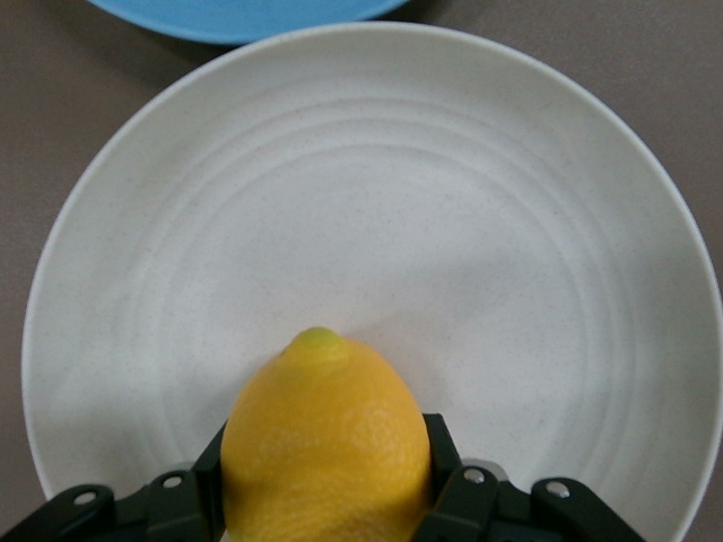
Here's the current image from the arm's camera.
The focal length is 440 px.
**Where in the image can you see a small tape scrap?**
not visible

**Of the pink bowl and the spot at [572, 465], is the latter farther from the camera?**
no pink bowl visible

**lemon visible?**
yes

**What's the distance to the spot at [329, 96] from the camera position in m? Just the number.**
0.151

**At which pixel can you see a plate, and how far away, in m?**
[452, 203], 0.164 metres

